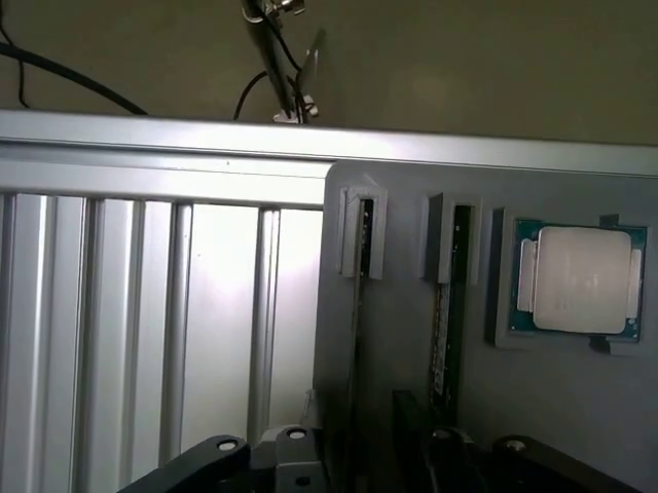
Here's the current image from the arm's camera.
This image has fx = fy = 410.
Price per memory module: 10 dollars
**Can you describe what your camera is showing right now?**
A grey holder with a computer processor and thin upright boards in slots sits on a ridged silver metal surface, with dark gripper parts along the bottom edge.

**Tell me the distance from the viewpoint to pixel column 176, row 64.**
1040 millimetres

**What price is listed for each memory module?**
Each memory module is listed at 10 dollars.

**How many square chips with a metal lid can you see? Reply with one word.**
One

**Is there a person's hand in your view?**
No, there isn't.

